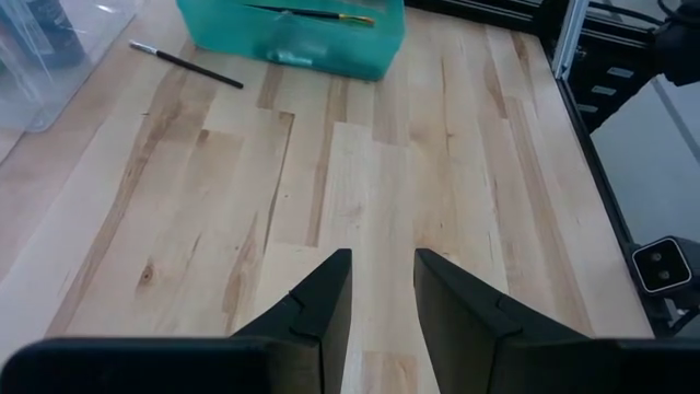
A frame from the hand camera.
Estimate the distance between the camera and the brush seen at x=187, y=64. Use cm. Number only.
39.4
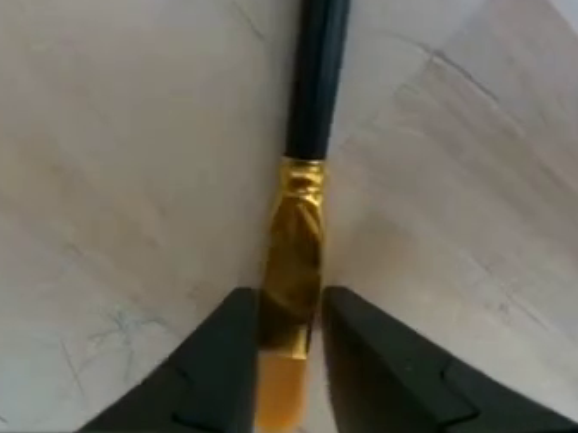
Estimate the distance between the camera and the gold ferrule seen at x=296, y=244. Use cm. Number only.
8.2
